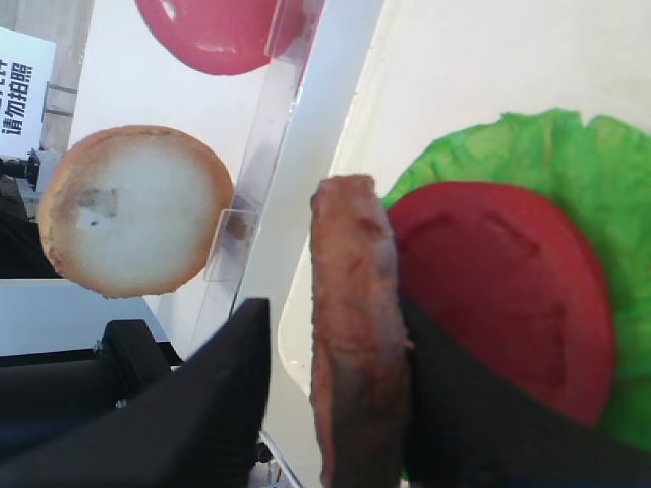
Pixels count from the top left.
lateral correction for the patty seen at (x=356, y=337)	Right: 0.006 meters.
